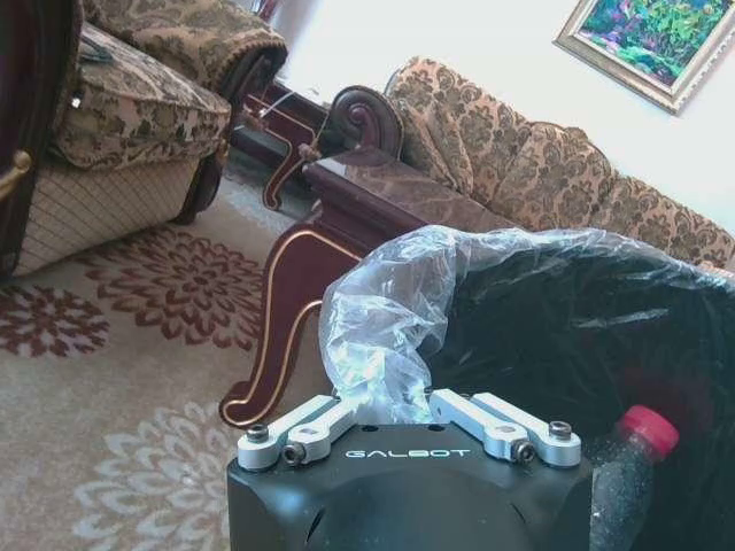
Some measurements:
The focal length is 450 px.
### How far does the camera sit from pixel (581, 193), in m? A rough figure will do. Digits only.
2.3

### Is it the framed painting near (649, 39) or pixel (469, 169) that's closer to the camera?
pixel (469, 169)

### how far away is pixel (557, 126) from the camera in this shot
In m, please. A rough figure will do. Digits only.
2.4

